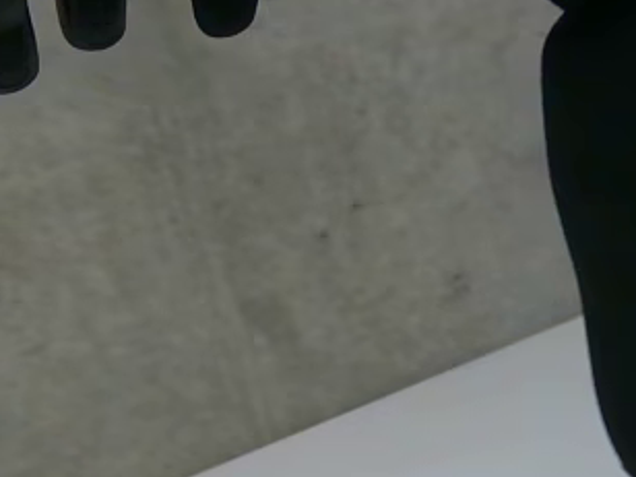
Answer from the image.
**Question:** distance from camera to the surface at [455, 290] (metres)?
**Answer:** Roughly 0.751 m.

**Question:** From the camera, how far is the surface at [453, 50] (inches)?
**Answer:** 29.5 in or so.

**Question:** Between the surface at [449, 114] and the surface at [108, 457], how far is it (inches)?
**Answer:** They're about 16.5 in apart.

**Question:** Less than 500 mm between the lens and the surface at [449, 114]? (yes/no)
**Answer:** No.

